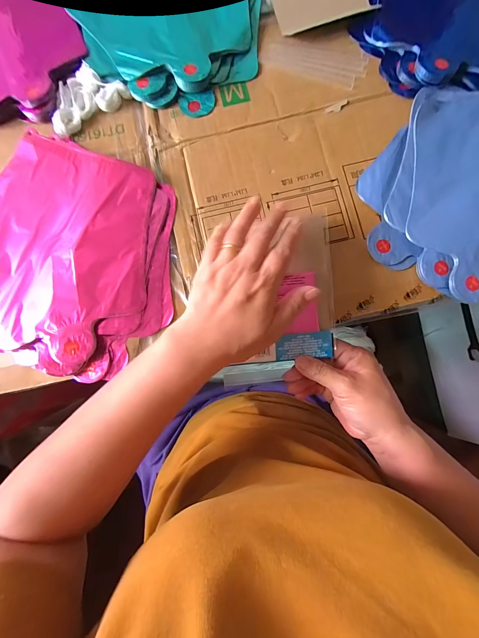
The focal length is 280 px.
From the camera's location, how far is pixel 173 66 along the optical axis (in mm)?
331

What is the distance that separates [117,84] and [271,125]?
194 millimetres

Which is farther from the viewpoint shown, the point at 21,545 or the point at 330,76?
the point at 330,76

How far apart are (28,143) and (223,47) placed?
0.856ft

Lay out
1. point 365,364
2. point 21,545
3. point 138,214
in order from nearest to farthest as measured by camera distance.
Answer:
point 21,545
point 365,364
point 138,214

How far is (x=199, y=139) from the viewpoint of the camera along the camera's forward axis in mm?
334

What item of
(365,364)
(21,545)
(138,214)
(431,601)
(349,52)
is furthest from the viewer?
(349,52)

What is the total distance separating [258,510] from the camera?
0.19 m

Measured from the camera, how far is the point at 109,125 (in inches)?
13.70

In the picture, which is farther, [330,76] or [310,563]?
[330,76]

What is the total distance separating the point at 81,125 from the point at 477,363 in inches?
27.17

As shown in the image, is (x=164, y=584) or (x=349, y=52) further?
(x=349, y=52)

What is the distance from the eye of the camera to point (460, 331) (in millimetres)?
497

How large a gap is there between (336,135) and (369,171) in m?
0.06

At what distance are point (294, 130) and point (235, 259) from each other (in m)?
0.20

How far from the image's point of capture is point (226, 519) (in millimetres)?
181

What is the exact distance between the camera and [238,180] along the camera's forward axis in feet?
1.06

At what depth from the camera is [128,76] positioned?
0.34 metres

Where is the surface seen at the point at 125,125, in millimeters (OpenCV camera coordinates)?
(-141, -239, 347)

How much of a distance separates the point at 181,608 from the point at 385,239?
13.35 inches

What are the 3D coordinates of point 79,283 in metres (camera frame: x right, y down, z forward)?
(-0.169, -0.037, 0.295)

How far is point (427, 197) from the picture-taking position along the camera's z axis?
0.981 ft

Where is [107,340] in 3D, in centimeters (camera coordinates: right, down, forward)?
(-14.1, 2.3, 30.0)
